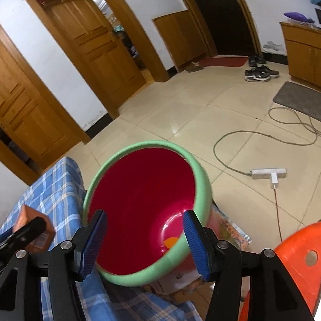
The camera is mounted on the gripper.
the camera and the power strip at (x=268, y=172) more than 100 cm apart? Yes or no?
No.
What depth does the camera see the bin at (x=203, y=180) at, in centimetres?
19.9 cm.
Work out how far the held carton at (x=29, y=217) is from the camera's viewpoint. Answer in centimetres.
13.6 cm.
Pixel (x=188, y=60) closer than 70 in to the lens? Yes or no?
No.
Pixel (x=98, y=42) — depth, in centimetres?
161.9 cm.
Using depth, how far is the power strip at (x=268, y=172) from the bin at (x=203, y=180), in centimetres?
64.0 cm.
